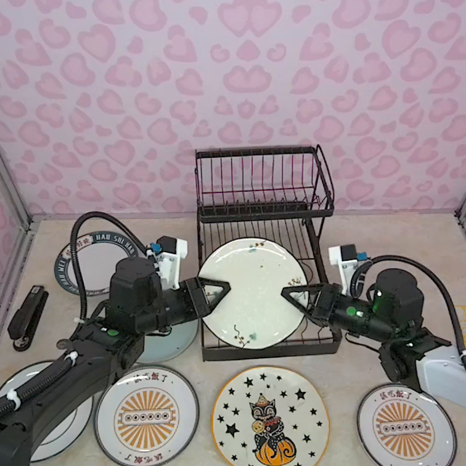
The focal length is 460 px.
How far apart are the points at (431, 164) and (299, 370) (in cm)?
62.5
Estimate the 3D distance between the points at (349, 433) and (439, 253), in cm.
53.9
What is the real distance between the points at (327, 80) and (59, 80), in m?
0.57
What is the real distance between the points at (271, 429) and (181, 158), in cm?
65.4
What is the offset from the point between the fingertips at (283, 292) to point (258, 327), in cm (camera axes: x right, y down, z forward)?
-4.6, 5.7, -2.5
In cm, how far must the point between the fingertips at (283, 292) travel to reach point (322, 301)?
7.9
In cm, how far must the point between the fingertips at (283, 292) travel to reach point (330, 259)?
10.1
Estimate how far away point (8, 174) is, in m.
1.14
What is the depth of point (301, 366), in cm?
95.6
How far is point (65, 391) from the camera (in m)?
0.52
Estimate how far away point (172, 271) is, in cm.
76.7
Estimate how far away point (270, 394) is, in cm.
90.6
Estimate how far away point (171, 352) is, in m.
0.95
